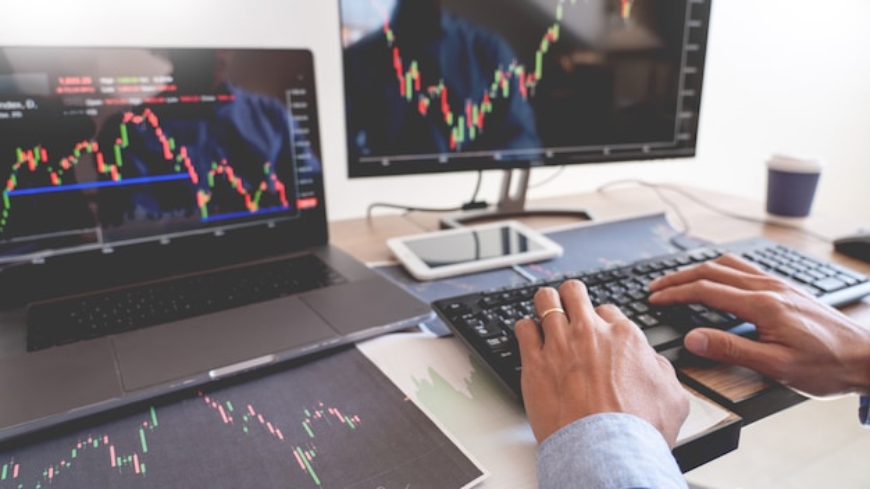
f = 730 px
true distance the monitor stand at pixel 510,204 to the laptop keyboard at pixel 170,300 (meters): 0.446
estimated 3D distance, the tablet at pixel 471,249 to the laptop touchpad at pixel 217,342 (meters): 0.306
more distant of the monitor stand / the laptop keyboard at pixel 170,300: monitor stand
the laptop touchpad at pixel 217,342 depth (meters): 0.578
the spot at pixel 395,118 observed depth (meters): 0.784
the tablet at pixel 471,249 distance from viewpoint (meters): 0.788
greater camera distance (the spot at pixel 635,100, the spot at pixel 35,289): spot at pixel 635,100
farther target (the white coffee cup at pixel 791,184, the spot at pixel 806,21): spot at pixel 806,21
